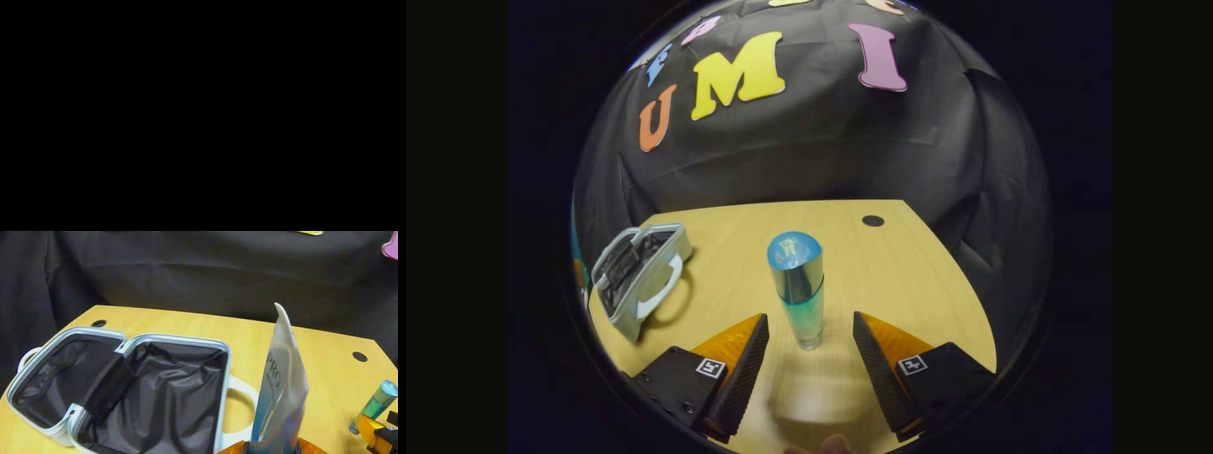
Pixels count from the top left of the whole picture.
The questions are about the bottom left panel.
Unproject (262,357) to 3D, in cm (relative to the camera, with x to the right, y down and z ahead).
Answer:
(15.8, 4.1, 49.3)

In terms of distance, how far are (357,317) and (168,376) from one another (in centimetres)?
65.3

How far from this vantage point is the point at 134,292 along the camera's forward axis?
712 mm

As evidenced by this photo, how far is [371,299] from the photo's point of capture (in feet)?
1.65

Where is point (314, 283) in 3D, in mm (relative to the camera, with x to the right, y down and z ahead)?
(339, -218, 542)

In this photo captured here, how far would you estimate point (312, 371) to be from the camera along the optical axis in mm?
430

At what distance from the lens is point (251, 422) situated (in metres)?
0.33

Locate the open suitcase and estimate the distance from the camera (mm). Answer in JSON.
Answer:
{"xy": [148, 399], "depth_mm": 375}

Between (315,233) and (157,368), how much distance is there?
585 mm

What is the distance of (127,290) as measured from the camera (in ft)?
2.35

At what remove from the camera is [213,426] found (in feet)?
0.99

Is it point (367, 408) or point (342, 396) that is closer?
point (367, 408)

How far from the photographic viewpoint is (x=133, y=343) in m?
0.44

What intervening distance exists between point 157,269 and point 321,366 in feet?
1.97

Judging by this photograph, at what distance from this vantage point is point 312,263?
50.6 cm

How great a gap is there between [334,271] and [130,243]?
0.68m

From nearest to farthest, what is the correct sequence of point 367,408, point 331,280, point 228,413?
point 367,408
point 228,413
point 331,280

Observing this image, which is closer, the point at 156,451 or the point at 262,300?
the point at 156,451

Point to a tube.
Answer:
(280, 391)
